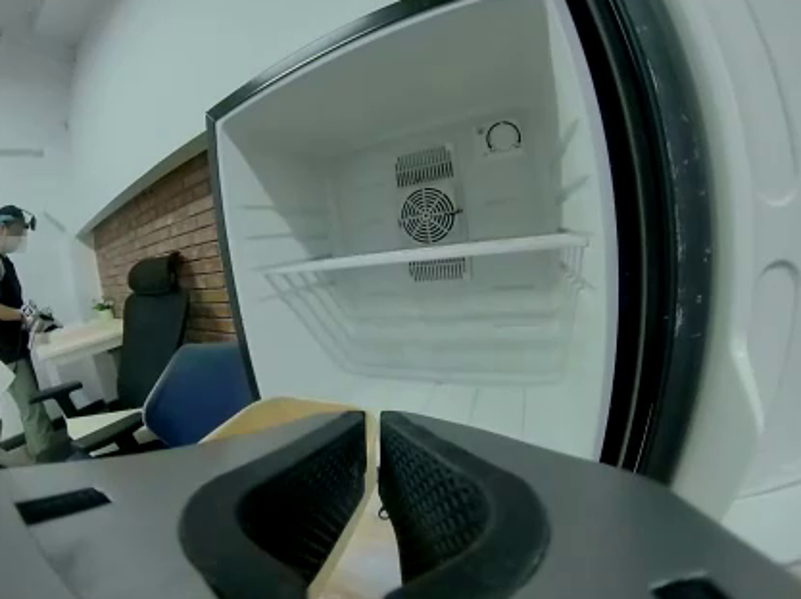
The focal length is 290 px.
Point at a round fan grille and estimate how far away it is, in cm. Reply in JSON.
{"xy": [429, 214], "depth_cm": 42.7}
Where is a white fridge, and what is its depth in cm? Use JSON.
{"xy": [621, 179], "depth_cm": 14.6}
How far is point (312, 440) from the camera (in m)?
0.08
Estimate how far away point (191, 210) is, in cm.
108.5
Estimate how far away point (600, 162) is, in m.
0.16
